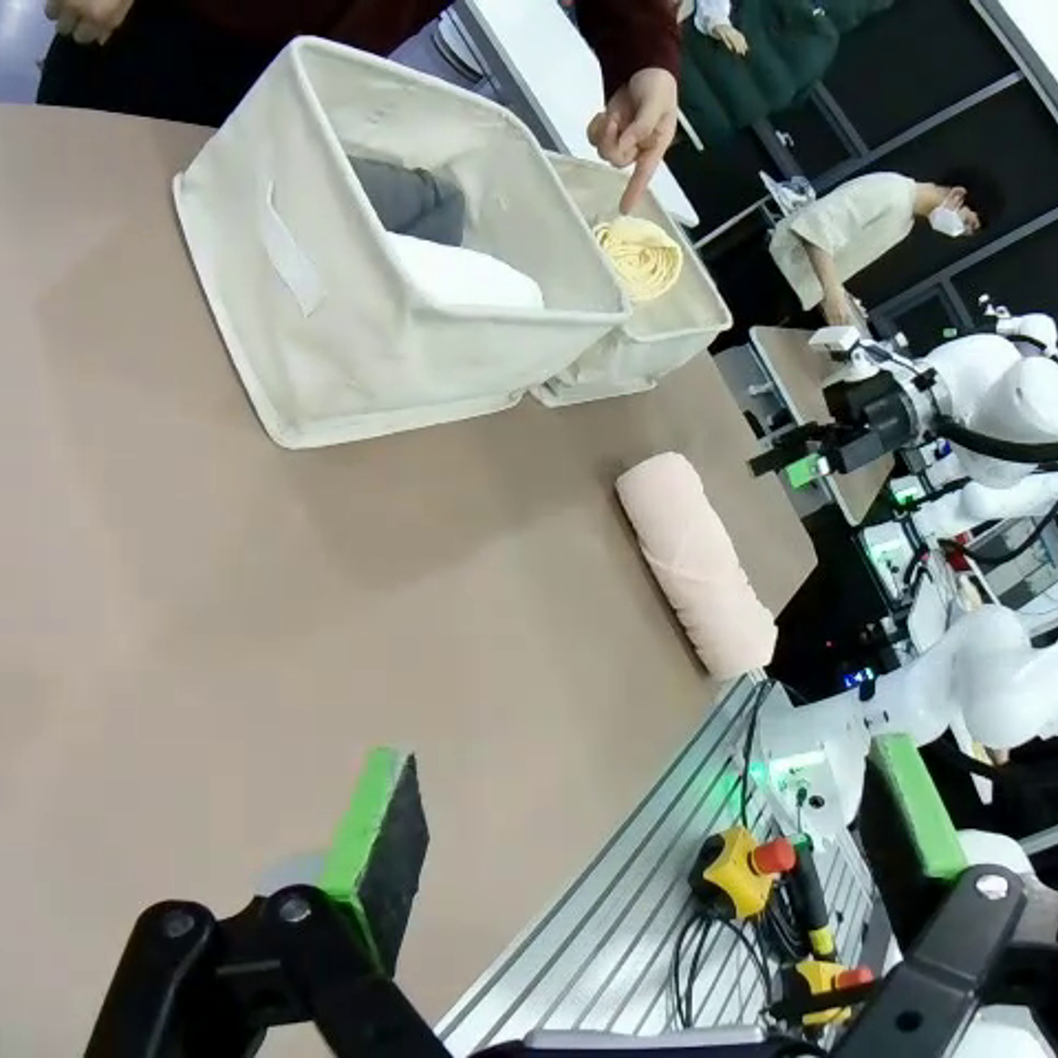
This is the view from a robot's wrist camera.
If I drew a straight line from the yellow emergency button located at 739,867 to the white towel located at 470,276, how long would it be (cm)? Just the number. 65
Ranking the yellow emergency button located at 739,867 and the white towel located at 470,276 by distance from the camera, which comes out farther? yellow emergency button
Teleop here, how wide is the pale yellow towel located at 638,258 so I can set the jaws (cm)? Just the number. 6
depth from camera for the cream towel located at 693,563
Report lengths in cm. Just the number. 71
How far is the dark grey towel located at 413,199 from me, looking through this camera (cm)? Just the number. 54
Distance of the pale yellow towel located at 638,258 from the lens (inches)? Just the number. 26
